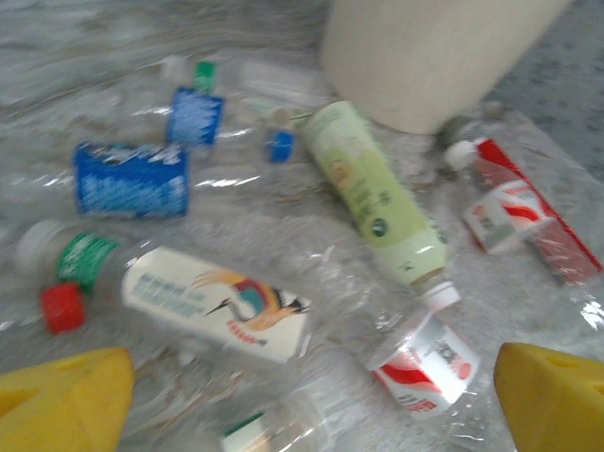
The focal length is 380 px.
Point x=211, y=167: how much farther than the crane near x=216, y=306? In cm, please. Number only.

12.4

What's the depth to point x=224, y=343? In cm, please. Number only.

22.7

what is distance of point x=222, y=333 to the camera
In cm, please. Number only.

22.7

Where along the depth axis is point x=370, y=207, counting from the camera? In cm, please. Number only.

32.8

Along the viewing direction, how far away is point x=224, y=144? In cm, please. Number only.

34.4

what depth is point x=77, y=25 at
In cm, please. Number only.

42.1

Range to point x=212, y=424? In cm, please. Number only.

25.2

